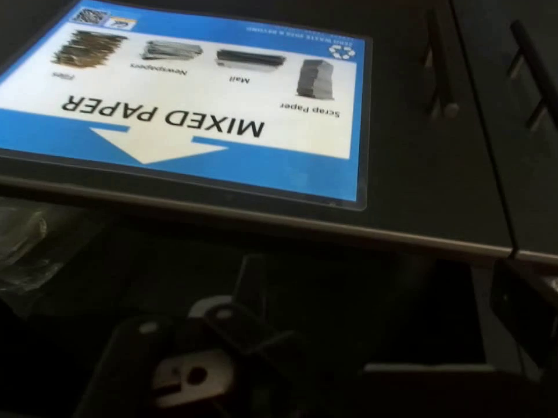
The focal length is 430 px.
**Question:** What depth does the camera see the rubbish bin at (407,173) at?
**Answer:** about 29.2 centimetres

**Question:** Depth estimate for pixel (289,90), please.
**Answer:** about 34.8 centimetres

**Question:** What's the range from the camera to pixel (138,49)?
**Answer:** about 38.1 centimetres

**Question:** camera to pixel (374,28) distance pls
**Answer:** about 43.5 centimetres

**Question:** Give the depth of pixel (158,77) relative to the camera.
**Answer:** about 35.2 centimetres

**Question:** Which is the closer of the two, pixel (119,371) or pixel (384,244)?
**Answer:** pixel (119,371)

**Question:** What depth does the camera see pixel (274,146) at?
**Answer:** about 30.2 centimetres

